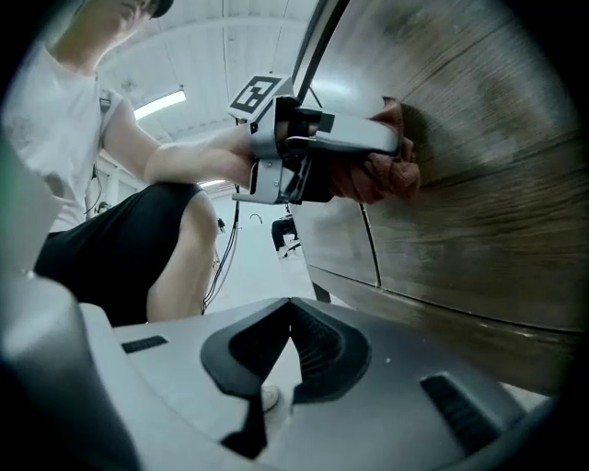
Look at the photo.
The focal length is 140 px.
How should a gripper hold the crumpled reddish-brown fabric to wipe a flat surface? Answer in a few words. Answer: Grip it bunched, press lightly
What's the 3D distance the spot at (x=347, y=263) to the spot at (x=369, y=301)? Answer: 0.097 m
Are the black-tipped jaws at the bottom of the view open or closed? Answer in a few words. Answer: Closed or nearly closed, tips touching
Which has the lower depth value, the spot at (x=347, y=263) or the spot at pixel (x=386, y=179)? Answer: The spot at pixel (x=386, y=179)
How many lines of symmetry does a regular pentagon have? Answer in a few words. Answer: Five lines of symmetry
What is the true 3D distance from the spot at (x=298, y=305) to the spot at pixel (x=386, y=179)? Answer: 0.127 m
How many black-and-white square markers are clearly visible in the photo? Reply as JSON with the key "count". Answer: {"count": 1}
